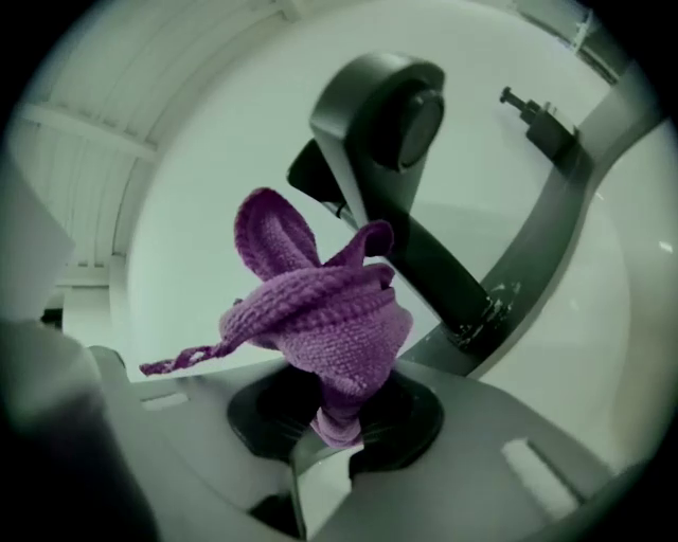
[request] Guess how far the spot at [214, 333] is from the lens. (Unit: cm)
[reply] Measured from the camera, the spot at [214, 333] is 29.5 centimetres away.
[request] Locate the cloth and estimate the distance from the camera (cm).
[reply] [322, 313], 6.4 centimetres
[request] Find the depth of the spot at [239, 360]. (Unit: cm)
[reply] The spot at [239, 360] has a depth from the camera of 26.8 centimetres.
